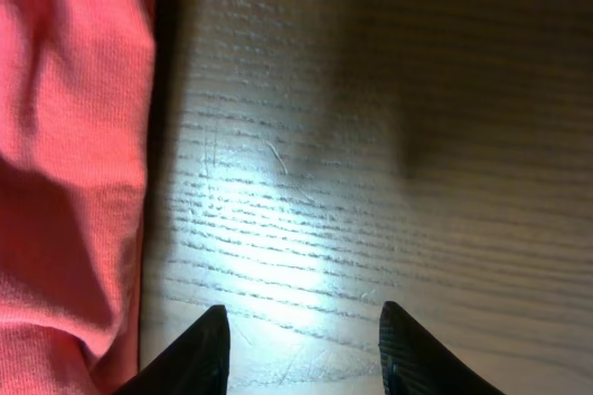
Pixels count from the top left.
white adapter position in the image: No white adapter in this image.
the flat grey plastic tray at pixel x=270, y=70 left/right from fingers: Flat grey plastic tray not visible.
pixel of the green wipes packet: Green wipes packet not visible.
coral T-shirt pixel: x=37, y=201
